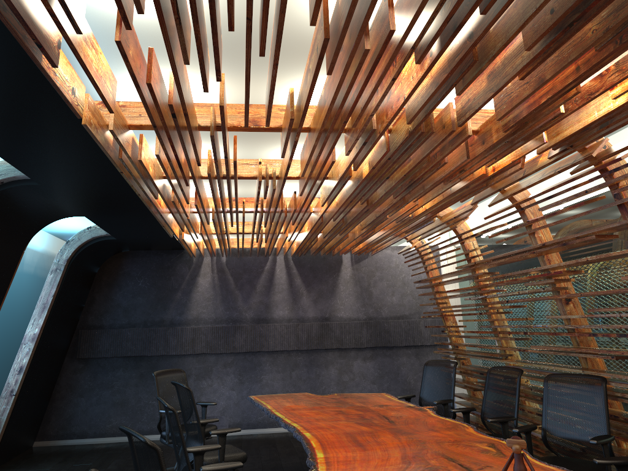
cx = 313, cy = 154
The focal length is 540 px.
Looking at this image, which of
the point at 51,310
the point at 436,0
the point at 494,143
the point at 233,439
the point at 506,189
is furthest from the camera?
the point at 233,439

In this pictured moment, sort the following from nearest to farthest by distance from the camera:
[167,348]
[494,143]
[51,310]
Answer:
[494,143] < [51,310] < [167,348]

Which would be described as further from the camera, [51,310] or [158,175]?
[51,310]

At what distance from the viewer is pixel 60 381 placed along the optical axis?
347 inches

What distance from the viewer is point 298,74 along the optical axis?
4159 millimetres

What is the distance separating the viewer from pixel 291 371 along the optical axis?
367 inches

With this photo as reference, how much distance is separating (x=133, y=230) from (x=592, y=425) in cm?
579

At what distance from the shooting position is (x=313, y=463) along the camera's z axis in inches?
142

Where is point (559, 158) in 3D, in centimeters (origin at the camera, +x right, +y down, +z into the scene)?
(191, 3, 419)

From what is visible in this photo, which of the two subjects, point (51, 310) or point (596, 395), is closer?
point (596, 395)

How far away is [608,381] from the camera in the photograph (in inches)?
180

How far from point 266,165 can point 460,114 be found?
2.04 metres

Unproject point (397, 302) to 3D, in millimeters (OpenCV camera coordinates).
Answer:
(1533, 2715, 9920)

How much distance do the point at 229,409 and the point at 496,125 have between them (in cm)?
736

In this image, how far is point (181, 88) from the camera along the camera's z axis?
281 centimetres

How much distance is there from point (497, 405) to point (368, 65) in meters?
4.45

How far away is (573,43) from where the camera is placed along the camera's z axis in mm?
2626

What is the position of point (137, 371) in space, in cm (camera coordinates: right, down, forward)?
(-295, 363, 901)

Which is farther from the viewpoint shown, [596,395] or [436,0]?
[596,395]

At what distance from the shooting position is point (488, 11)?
86.6 inches

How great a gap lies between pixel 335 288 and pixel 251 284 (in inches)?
60.3

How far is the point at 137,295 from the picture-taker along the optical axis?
369 inches

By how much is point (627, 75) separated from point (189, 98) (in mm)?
2421
